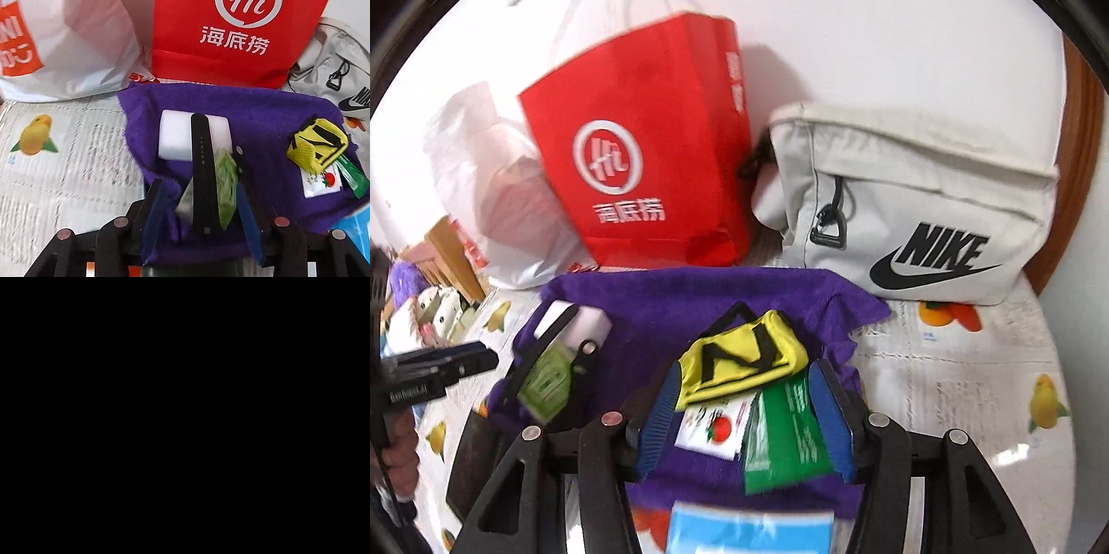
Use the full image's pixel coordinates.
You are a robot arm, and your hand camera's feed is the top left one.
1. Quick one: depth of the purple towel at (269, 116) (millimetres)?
301
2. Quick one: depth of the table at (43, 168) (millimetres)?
183
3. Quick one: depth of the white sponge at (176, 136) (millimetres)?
206
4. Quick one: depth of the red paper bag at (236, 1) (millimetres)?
199
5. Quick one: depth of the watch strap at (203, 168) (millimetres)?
180
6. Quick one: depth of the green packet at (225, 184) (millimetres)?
179
